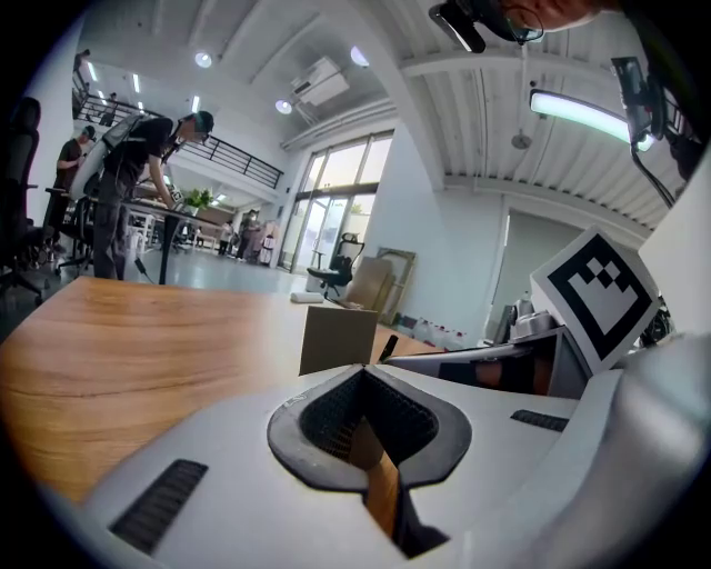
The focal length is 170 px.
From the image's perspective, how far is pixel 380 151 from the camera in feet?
11.64

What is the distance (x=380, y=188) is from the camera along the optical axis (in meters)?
3.08

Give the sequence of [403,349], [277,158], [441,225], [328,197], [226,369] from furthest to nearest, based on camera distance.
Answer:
1. [277,158]
2. [328,197]
3. [441,225]
4. [403,349]
5. [226,369]

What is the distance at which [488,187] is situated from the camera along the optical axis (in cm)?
195.0

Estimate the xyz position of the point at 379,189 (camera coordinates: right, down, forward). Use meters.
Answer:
(0.408, -1.878, 3.094)

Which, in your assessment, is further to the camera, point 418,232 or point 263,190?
point 263,190

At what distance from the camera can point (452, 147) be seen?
5.557 feet

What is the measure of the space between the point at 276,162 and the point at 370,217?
15.461 feet

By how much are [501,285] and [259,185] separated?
267.52 inches

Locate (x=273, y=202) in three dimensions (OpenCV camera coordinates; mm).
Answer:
(-2966, -2811, 5174)

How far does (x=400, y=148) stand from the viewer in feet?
9.49

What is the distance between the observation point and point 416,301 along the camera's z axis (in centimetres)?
251.7

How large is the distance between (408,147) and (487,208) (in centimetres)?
202.5

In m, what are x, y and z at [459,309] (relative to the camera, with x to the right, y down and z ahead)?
(1.436, 0.377, 2.186)

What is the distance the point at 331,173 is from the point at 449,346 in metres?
5.08

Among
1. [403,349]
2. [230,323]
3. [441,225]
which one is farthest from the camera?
[441,225]

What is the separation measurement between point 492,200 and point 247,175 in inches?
257.63

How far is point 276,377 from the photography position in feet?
0.79

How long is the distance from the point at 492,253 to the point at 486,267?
0.727ft

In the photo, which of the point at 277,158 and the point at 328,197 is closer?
the point at 328,197

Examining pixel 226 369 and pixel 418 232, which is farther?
pixel 418 232

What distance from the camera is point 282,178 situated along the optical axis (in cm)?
515.2

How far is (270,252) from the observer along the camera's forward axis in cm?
461.5
